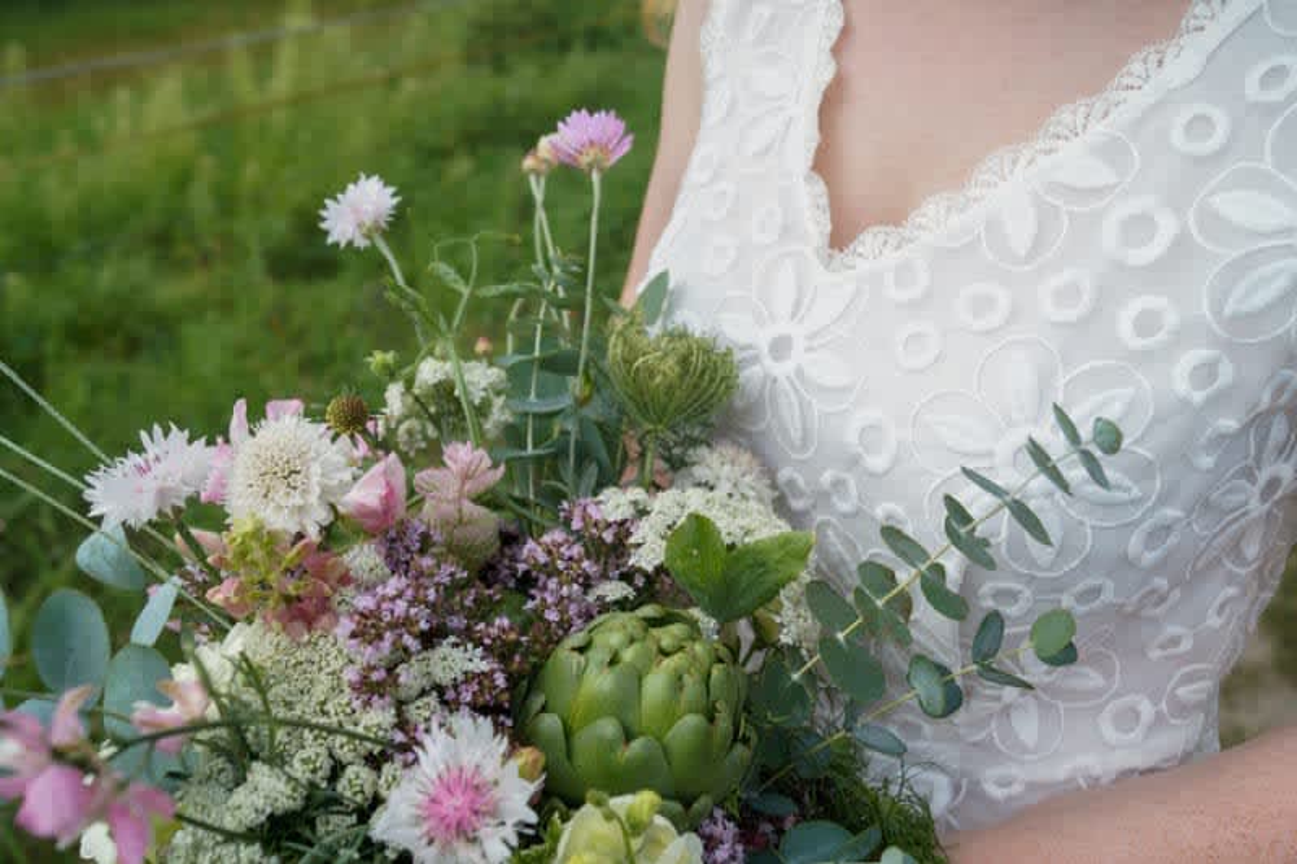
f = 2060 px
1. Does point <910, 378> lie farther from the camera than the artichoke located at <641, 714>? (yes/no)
Yes
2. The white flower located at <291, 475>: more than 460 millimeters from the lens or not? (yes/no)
Yes
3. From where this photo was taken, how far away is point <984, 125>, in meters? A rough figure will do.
About 1.02 meters
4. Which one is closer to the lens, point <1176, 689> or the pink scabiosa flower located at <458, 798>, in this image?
The pink scabiosa flower located at <458, 798>
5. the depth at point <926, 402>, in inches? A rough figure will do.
About 38 inches
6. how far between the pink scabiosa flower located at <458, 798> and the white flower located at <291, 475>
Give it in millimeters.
About 148 millimeters
